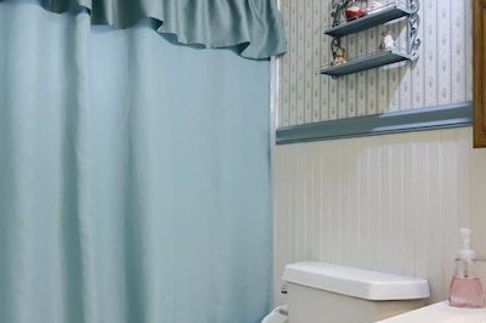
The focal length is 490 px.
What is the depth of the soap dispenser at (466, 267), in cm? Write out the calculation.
Opposite edges: (466, 227), (466, 308)
Real size: about 19.1 cm
Size in pixels = 308 - 227 = 81 px
Distance = focal length * real size / size in pixels = 490 * 19.1 / 81 = 115.5 cm
